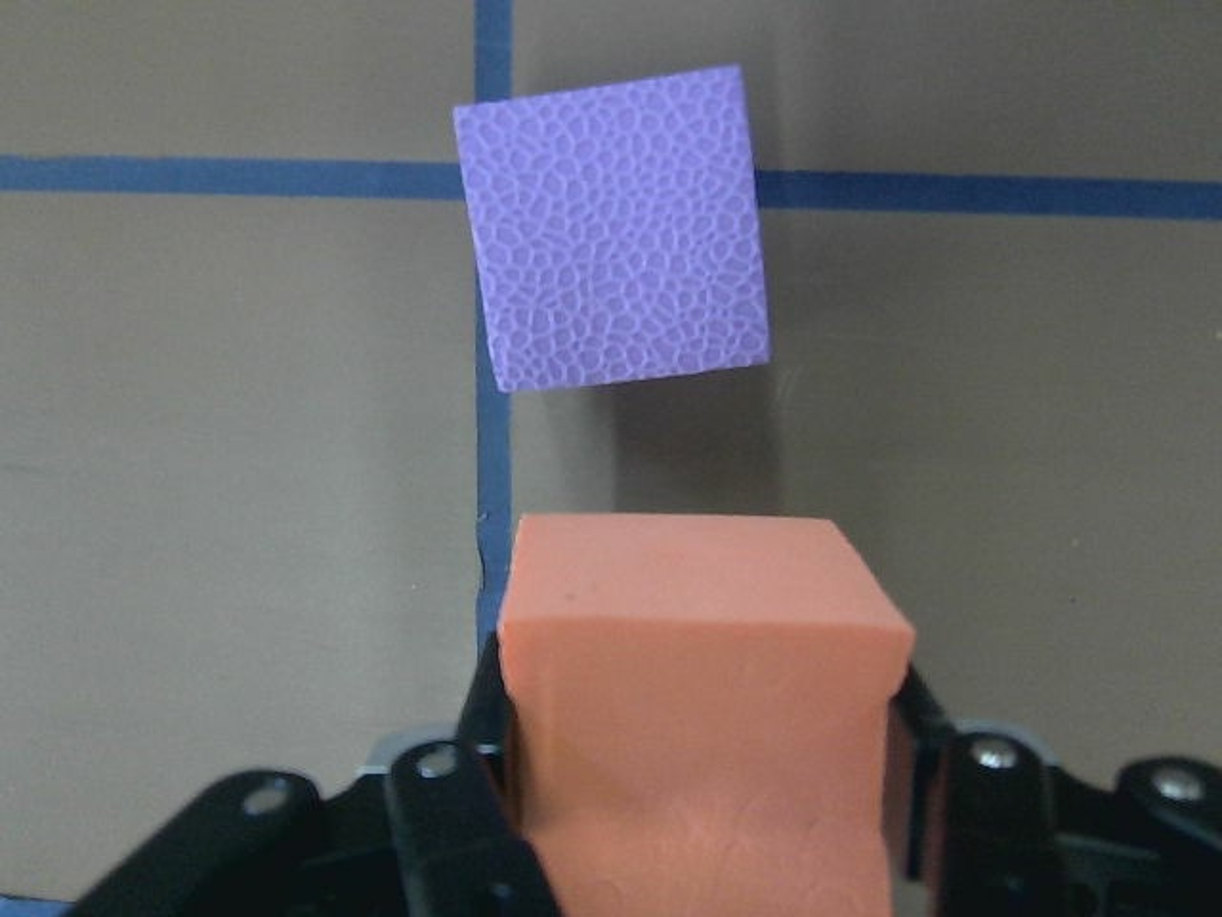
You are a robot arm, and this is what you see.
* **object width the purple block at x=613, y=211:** 5.7cm
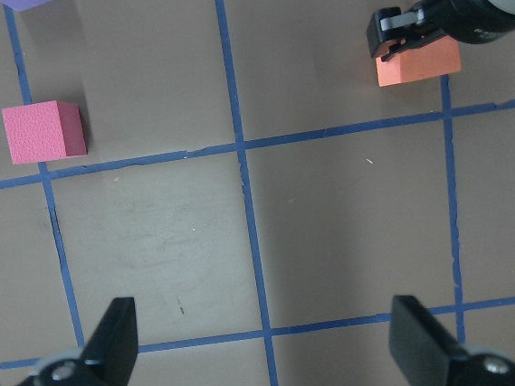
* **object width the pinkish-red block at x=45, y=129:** 7.8cm
